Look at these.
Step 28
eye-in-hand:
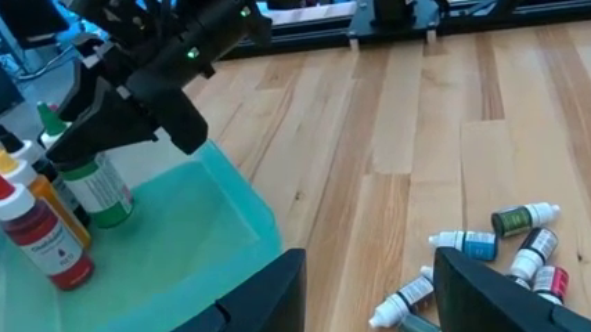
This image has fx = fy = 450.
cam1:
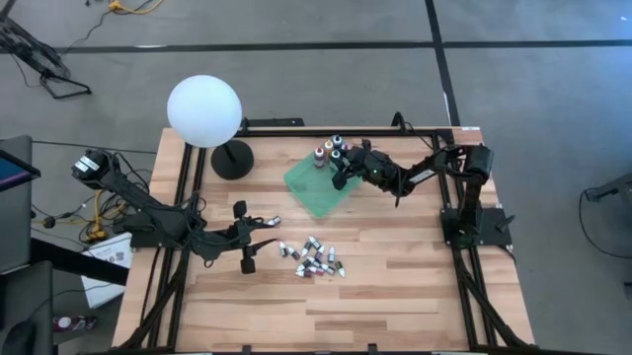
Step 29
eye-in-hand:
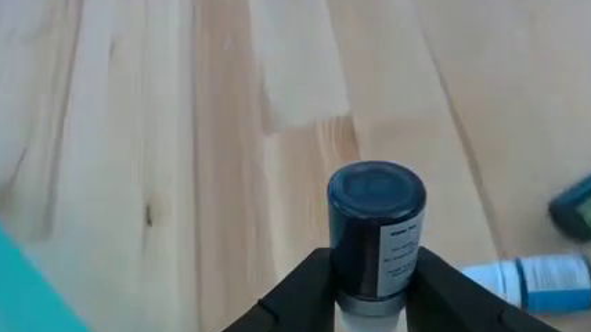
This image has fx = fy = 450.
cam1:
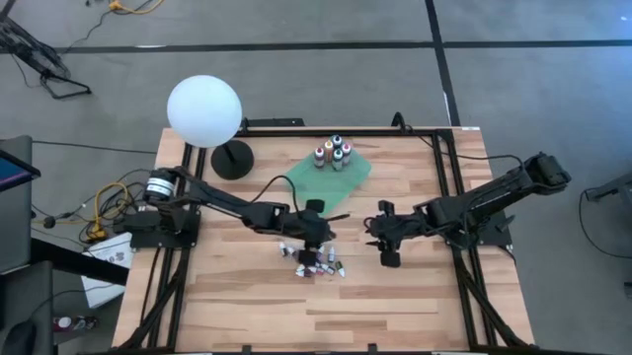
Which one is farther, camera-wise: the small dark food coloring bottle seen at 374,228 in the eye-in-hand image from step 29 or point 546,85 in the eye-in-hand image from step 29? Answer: Point 546,85 in the eye-in-hand image from step 29
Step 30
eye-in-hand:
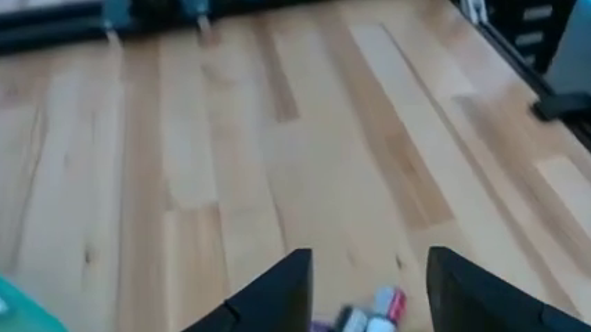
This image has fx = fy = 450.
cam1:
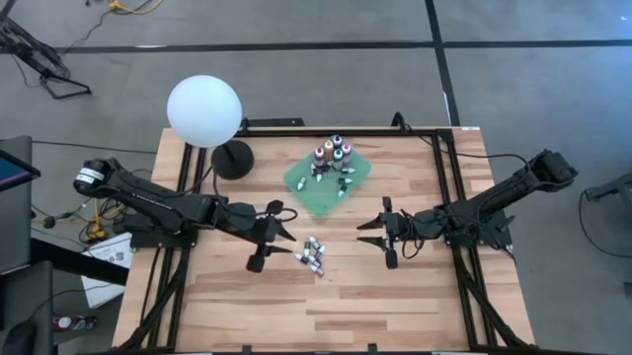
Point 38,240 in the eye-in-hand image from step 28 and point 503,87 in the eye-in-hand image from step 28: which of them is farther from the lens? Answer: Point 503,87 in the eye-in-hand image from step 28
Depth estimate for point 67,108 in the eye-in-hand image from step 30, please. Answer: 47.9 cm
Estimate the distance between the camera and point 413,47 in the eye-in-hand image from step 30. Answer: 50.3 cm
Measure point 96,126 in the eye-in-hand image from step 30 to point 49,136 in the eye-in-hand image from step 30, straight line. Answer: 4.4 cm
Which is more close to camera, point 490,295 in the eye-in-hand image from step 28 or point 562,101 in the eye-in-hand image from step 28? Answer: Point 490,295 in the eye-in-hand image from step 28
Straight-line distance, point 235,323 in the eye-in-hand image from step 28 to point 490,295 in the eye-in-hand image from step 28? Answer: 4.3 cm
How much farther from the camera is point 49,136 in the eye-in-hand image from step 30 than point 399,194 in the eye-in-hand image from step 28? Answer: 6.9 cm
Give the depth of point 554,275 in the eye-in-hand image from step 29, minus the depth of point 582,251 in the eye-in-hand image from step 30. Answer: -16.8 cm
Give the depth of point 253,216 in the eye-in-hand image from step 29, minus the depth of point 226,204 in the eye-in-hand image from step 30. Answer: -17.0 cm
